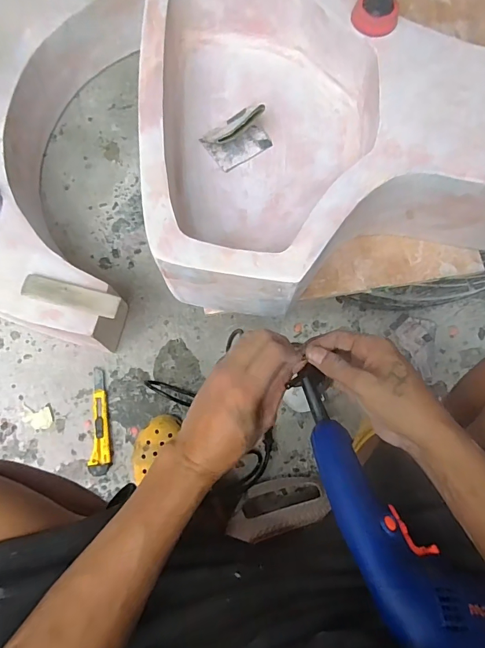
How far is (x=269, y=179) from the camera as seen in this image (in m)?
0.478

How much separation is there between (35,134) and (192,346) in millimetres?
532

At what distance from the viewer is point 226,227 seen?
1.516 ft

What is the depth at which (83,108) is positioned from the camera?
0.885 metres

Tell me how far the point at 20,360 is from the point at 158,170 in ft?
1.752

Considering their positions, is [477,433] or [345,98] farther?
[345,98]

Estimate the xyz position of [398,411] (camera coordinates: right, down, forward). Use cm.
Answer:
(13.0, 7.3, 33.7)

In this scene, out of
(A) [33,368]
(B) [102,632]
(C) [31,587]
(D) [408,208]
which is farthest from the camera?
(A) [33,368]

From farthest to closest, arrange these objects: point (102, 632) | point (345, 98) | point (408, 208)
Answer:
point (345, 98)
point (408, 208)
point (102, 632)

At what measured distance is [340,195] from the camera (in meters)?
0.385

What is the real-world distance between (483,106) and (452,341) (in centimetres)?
46.0

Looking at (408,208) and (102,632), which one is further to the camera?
(408,208)

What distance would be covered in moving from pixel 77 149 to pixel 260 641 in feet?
2.954

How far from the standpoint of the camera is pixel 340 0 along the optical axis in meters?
0.439

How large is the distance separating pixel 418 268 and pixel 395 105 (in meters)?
0.191

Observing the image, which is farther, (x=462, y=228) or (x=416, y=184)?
(x=462, y=228)

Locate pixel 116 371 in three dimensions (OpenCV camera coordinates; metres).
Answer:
(-0.233, 0.088, 0.744)

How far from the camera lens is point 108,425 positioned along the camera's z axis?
0.717m

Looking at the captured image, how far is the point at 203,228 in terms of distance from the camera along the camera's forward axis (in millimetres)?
461

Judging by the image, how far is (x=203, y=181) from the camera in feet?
1.563

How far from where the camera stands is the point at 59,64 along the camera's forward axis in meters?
0.813

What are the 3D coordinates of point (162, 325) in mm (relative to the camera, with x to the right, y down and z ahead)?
(-151, 3, 769)

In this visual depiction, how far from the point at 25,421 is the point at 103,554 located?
0.500m
